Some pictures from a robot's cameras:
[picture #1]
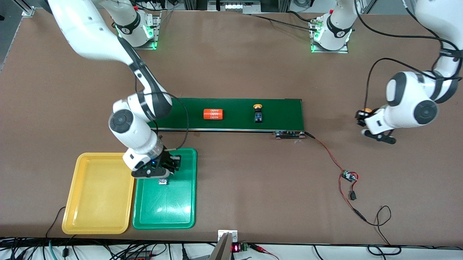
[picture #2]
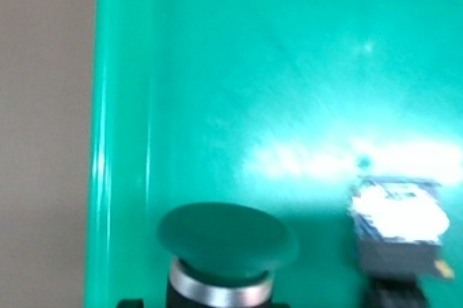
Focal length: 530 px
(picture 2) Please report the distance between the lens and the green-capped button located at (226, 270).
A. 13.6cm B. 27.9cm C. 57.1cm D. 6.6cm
A.
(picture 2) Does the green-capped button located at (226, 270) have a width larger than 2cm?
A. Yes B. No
A.
